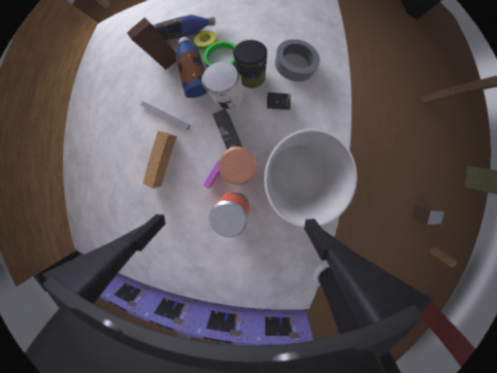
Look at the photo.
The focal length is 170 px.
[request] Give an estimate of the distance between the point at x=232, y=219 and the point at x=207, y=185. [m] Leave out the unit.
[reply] 0.116
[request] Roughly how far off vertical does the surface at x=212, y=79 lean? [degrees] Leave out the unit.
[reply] 90
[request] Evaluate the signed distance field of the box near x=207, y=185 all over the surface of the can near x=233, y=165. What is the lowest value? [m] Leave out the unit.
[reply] 0.010
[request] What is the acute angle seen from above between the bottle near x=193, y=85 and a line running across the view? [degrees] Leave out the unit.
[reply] 72
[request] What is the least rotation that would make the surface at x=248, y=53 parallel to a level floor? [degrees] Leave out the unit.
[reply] 0
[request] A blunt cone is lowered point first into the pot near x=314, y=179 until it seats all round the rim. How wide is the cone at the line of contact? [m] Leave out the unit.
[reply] 0.164
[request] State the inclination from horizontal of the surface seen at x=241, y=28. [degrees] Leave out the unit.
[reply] 0
